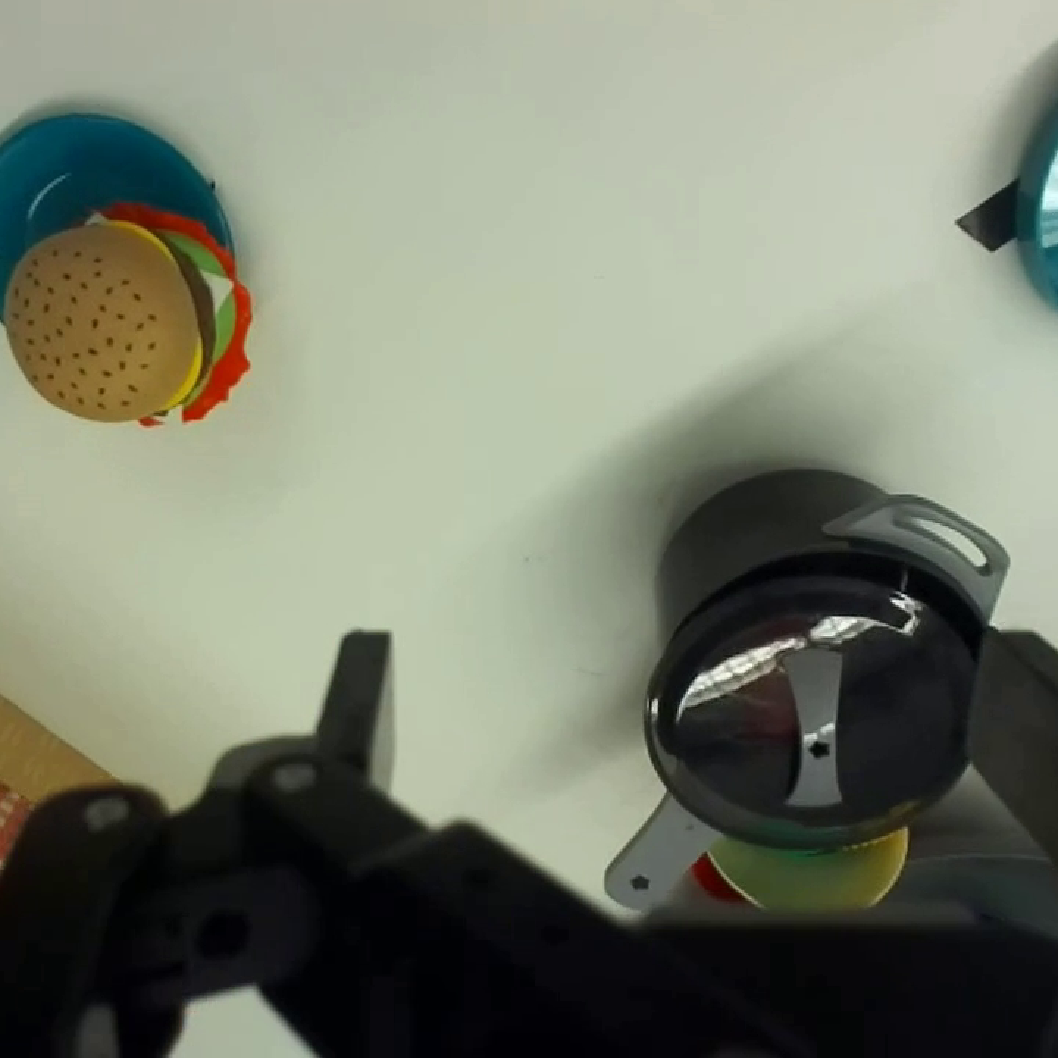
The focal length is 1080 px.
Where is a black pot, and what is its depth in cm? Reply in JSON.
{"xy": [833, 578], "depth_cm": 35.1}
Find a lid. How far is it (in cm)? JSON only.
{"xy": [813, 681], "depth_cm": 36.3}
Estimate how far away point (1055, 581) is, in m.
0.448
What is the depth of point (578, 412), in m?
0.427
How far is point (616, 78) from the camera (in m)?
0.375
